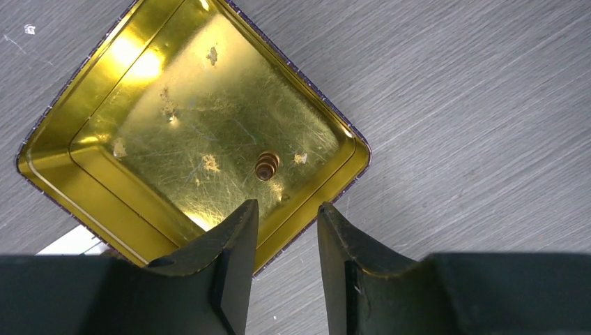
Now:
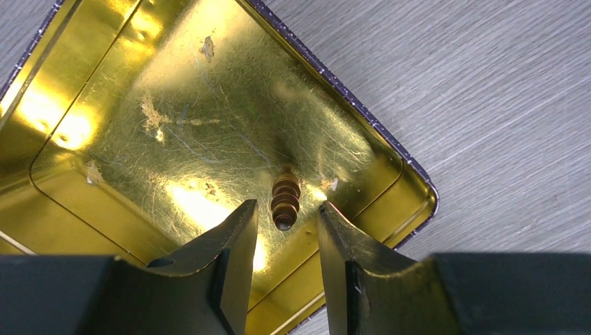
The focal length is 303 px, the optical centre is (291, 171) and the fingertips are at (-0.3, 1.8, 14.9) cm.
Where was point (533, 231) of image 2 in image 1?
[460, 199]
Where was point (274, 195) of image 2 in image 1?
[258, 161]
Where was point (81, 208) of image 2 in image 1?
[106, 177]
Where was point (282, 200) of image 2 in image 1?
[264, 161]
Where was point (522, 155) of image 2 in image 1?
[444, 138]
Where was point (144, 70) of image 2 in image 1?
[164, 70]
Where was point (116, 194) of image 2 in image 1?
[135, 165]
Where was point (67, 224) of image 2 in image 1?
[94, 190]
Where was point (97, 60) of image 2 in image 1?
[130, 63]
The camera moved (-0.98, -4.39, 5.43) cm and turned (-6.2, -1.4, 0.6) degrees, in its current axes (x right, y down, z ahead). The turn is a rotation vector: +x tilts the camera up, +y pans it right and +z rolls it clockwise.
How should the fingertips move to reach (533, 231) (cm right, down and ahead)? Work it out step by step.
Match in image 1: (460, 199)
Lens distortion: small
With the camera's turn undone = (460, 199) rotated by (6.2, 1.4, -0.6) degrees = (469, 164)
Disparity in y = 164 - 231 = -67 px
Pixels from centre = 164 - 171 = -7 px
Depth = (focal length × move down - pixels from centre × move ahead) / disparity = (303 × (-4.39) - (-7) × 5.43) / (-67) = (-1330.17 - (-38.01)) / (-67) = -1292.16 / (-67) = 19.3 cm
Right of the camera ≈ 15.6 cm
Down from the camera ≈ 3.9 cm
Offset = (right, down, depth) - fingertips = (15.6, 3.9, 19.3) - (-0.3, 1.8, 14.9) = (15.9, 2.1, 4.4) cm
Between the fingers? no
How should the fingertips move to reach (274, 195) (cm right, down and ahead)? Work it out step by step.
Match in image 1: (258, 161)
Lens distortion: small
With the camera's turn undone = (258, 161) rotated by (6.2, 1.4, -0.6) degrees = (265, 128)
Disparity in y = 128 - 195 = -67 px
Pixels from centre = 128 - 171 = -43 px
Depth = (focal length × move down - pixels from centre × move ahead) / disparity = (303 × (-4.39) - (-43) × 5.43) / (-67) = (-1330.17 - (-233.49)) / (-67) = -1096.68 / (-67) = 16.4 cm
Right of the camera = (x - centre x) × depth / focal length = (274 - 291) × 16.4 / 303 = -0.9 cm
Down from the camera = (y - centre y) × depth / focal length = (195 - 171) × 16.4 / 303 = 1.3 cm
Offset = (right, down, depth) - fingertips = (-0.9, 1.3, 16.4) - (-0.3, 1.8, 14.9) = (-0.6, -0.5, 1.5) cm
Between the fingers? maybe
